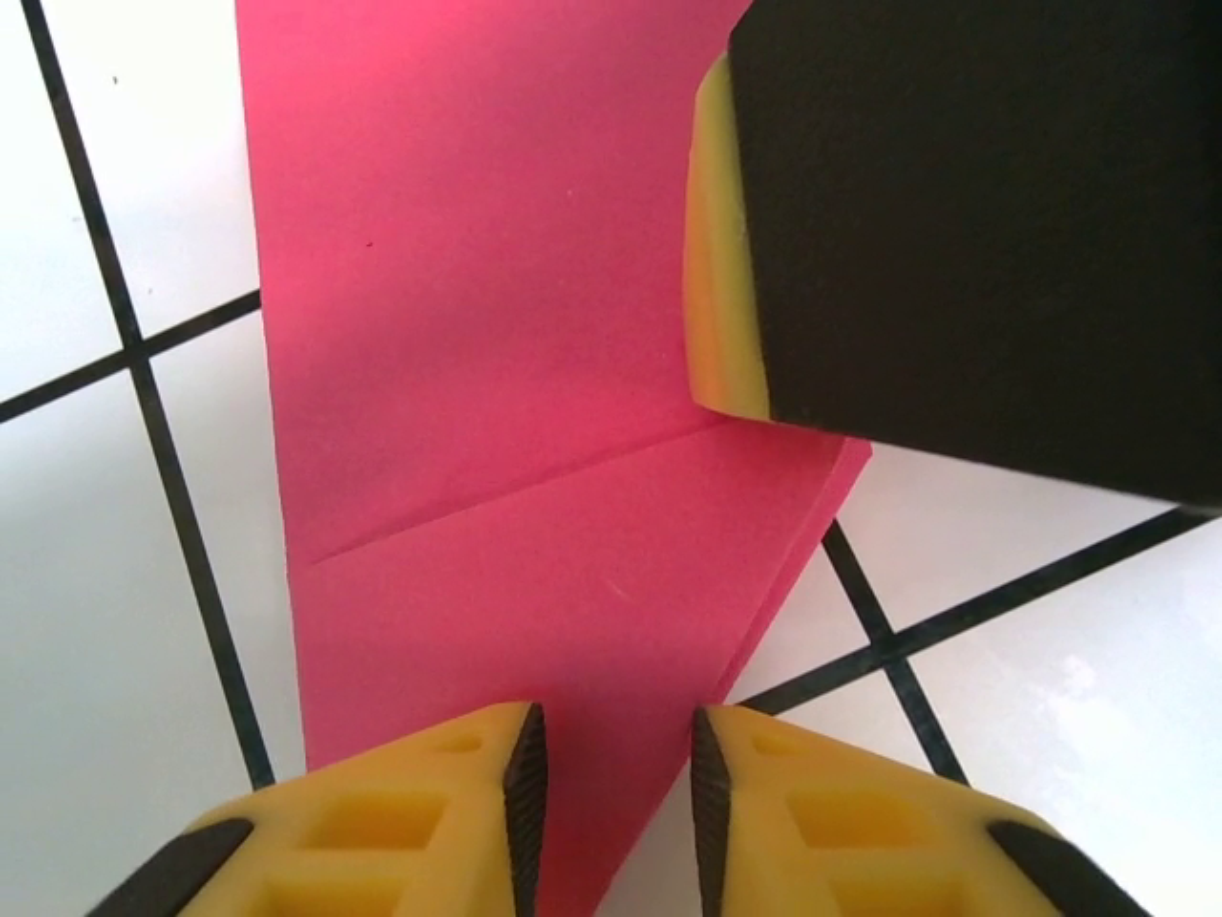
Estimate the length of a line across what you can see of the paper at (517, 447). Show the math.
Real span ≈ 7.9 cm
Endpoints: (279, 471), (750, 425)
Span in the image = √((750 - 279)² + (471 - 425)²) = 473 px
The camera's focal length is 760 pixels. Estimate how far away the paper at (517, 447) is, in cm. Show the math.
Depth = focal length · real span / span in the image = 760 · 7.9 / 473 = 12.7 cm
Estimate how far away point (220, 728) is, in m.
0.124
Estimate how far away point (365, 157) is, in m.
0.137
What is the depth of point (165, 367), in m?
0.137
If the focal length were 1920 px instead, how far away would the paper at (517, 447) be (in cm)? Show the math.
Depth = focal length · real span / span in the image = 1920 · 7.9 / 473 = 32.1 cm
